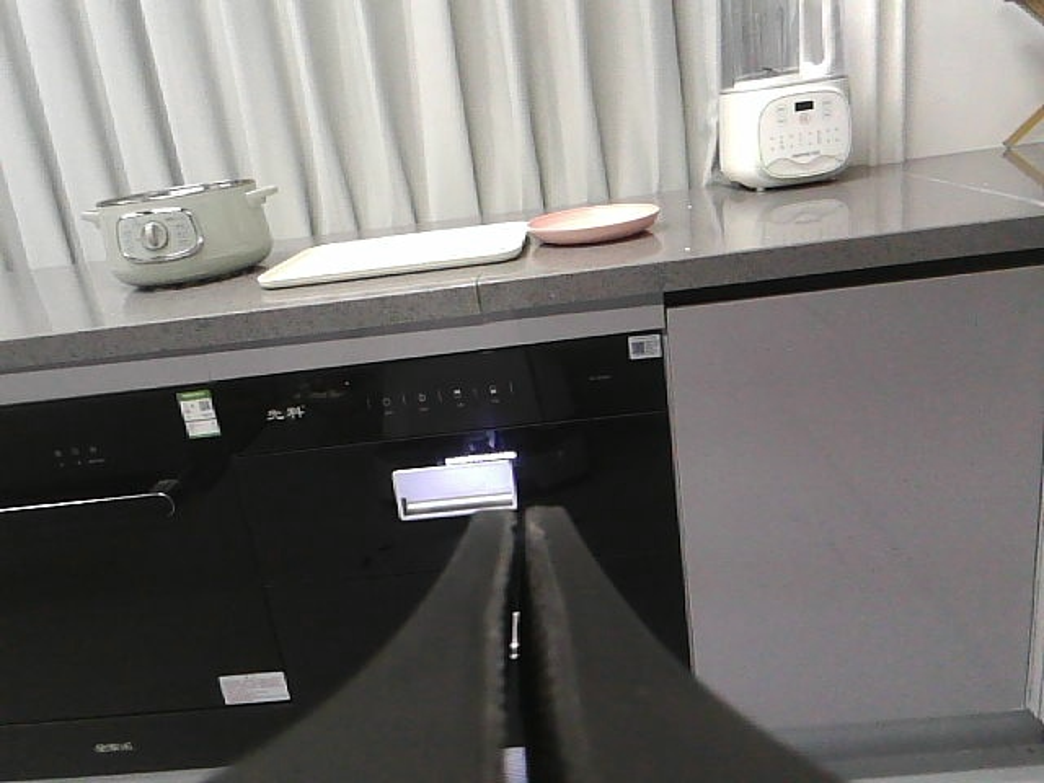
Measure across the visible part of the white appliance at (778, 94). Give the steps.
Real size ~ 20.4 cm
Edges: (720, 94), (847, 94)
Size in the image = 847 - 720 = 127 px
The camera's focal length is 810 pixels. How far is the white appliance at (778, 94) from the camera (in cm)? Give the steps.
Depth = focal length * real size / size in the image = 810 * 20.4 / 127 = 130.1 cm
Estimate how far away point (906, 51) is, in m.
1.464
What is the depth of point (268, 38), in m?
1.541
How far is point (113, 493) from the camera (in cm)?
112.2
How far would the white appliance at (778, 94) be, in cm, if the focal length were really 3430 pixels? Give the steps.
Depth = focal length * real size / size in the image = 3430 * 20.4 / 127 = 551.0 cm
